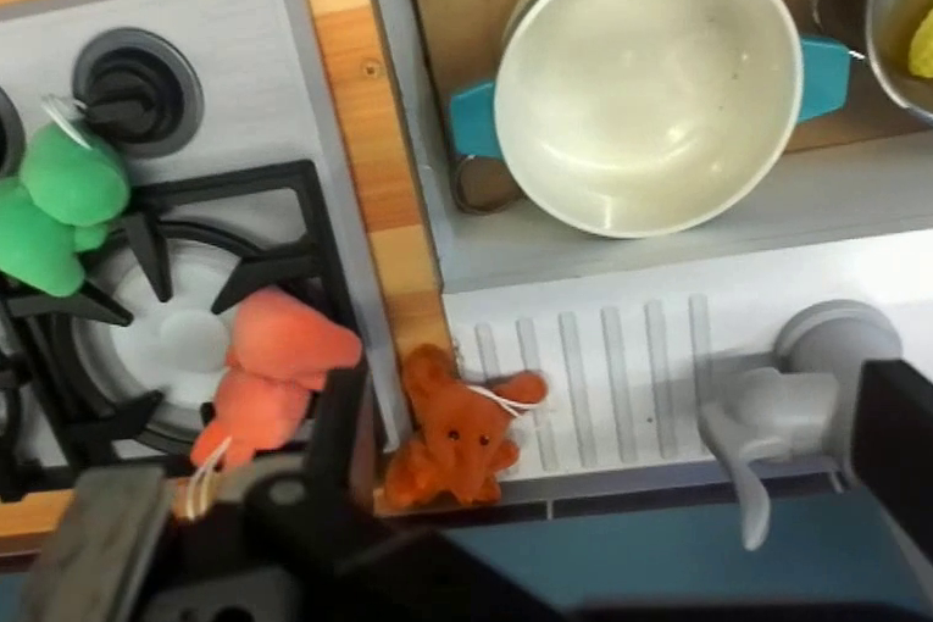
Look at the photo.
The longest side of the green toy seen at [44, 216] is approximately 6.1 centimetres.
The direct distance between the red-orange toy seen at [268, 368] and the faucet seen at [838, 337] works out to 22.5 centimetres.
